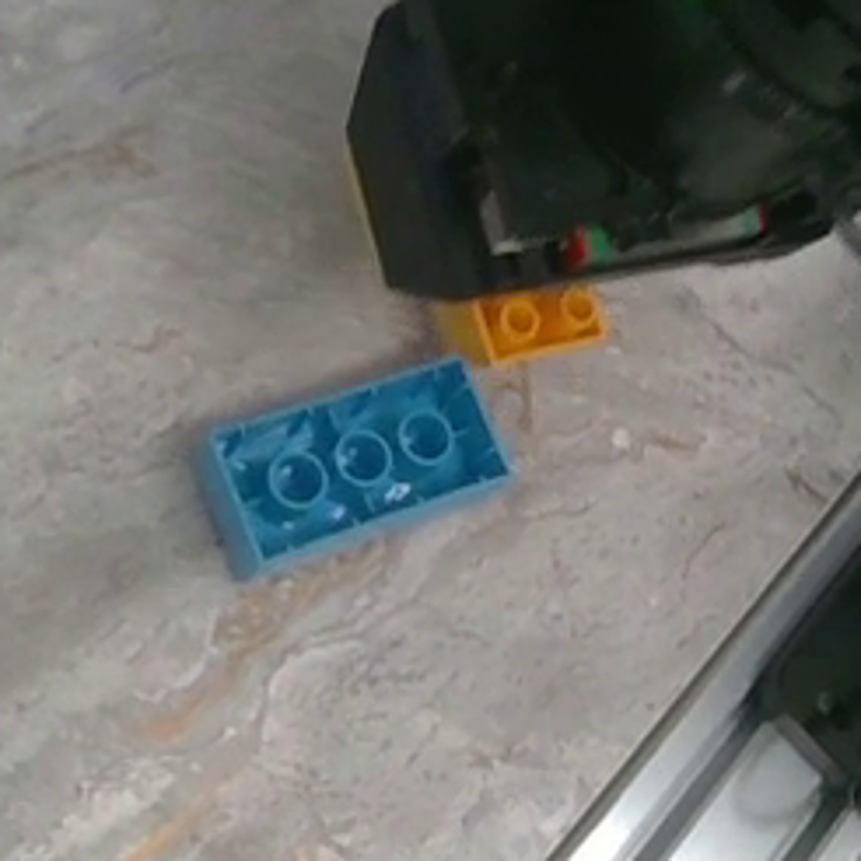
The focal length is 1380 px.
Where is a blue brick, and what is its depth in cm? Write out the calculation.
Location: (376, 456)
Edge pixels: (211, 510), (489, 417)
Size in the image = √((489 − 211)² + (510 − 417)²) = 293 px
Physical size ≈ 6.7 cm
Depth = focal length × physical size / size in the image = 1380 × 6.7 / 293 = 31.6 cm
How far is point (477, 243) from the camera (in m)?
0.259
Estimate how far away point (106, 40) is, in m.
0.342
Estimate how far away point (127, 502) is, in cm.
30.6
